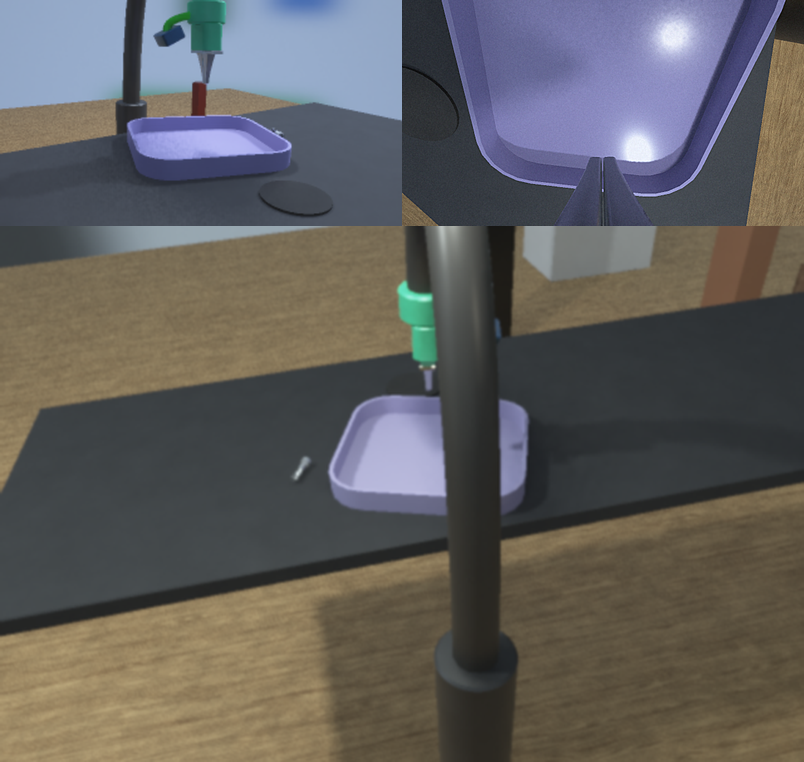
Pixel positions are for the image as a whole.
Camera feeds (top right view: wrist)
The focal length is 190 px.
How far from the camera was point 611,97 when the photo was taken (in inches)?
8.66

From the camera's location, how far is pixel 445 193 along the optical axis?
1.043 feet

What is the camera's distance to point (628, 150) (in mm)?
256

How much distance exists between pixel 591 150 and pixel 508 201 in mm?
186

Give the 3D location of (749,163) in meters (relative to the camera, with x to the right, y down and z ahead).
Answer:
(0.202, 0.069, 0.262)

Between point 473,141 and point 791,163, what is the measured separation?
6.300 feet

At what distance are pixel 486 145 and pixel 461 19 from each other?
0.451 ft

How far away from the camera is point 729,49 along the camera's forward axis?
0.190 meters

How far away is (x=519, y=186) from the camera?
0.304 m

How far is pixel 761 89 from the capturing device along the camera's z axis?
21.2 cm

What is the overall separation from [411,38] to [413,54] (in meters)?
0.018

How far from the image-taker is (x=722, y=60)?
19.5cm

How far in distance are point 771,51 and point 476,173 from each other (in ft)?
1.344

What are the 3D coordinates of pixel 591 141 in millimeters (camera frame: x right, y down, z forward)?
(-15, 39, 252)

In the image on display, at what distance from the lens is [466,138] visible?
10.26 inches

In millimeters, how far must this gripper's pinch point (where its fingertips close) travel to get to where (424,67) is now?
245

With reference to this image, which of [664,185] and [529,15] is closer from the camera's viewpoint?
[529,15]

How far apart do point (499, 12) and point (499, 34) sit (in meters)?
0.020

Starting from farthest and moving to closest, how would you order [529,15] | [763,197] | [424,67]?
1. [763,197]
2. [424,67]
3. [529,15]

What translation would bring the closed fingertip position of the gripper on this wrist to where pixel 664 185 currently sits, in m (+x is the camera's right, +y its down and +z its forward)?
(0.083, 0.072, 0.156)

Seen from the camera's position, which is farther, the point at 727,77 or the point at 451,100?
the point at 451,100

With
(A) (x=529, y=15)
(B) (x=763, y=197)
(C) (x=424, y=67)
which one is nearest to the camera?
(A) (x=529, y=15)

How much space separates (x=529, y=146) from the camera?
0.851 feet

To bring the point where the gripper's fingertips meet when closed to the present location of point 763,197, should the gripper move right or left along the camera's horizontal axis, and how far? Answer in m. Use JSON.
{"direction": "right", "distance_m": 1.298}

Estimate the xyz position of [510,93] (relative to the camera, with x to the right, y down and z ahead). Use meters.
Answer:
(-0.109, -0.022, 0.223)

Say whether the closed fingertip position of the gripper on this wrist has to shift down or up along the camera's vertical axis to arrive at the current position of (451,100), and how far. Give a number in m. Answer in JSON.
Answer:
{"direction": "up", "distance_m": 0.040}
